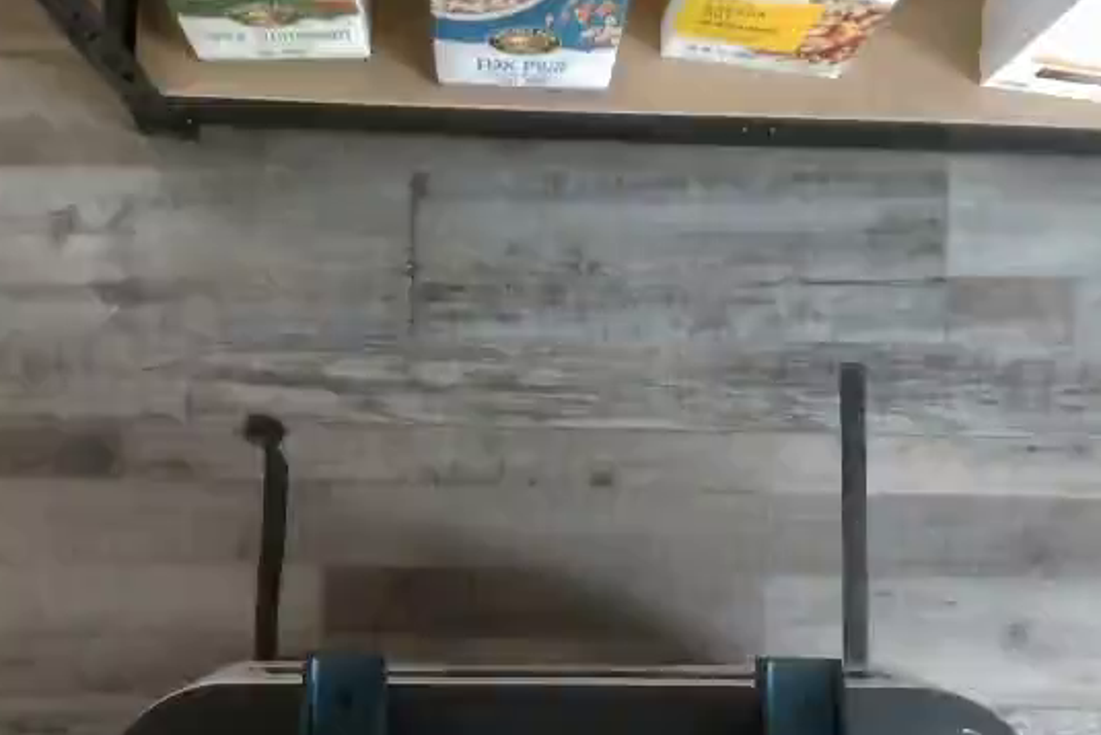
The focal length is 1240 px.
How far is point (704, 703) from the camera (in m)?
0.657
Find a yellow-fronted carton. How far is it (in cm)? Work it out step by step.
Pixel: (785, 25)
Endpoints: (663, 28), (875, 28)
Size in pixels = 875 - 663 = 212 px
Real size ~ 14.0 cm
Distance from the camera = focal length * real size / size in pixels = 1240 * 14.0 / 212 = 81.9 cm
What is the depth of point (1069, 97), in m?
0.899
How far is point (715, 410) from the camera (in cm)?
98.1
